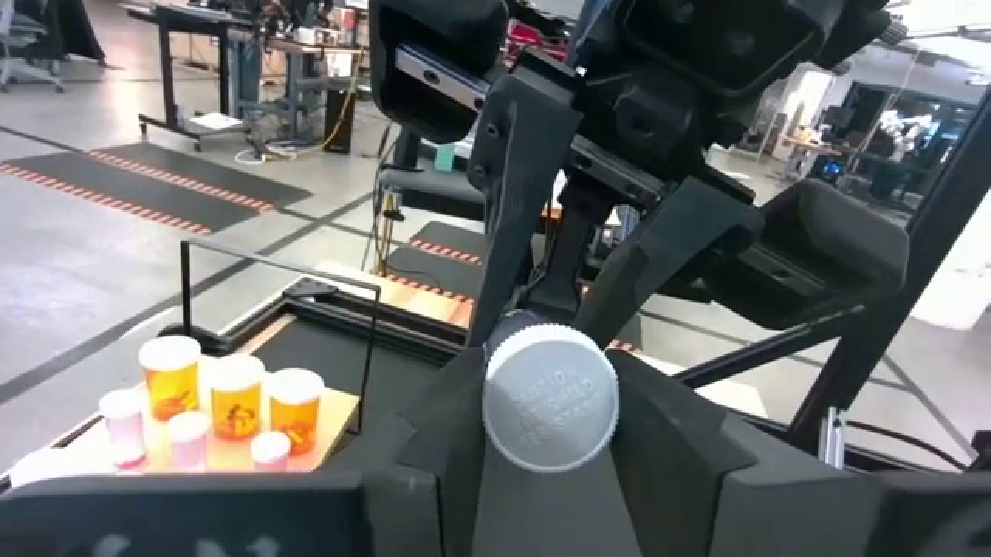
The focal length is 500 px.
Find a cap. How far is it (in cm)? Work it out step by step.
Location: (552, 387)
Endpoints: (550, 325), (550, 472)
Apparent size = 472 - 325 = 147 px
Actual size ~ 2.6 cm
Depth = focal length * actual size / apparent size = 500 * 2.6 / 147 = 8.8 cm
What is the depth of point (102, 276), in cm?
213.3
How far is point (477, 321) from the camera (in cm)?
14.0
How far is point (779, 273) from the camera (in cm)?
17.6
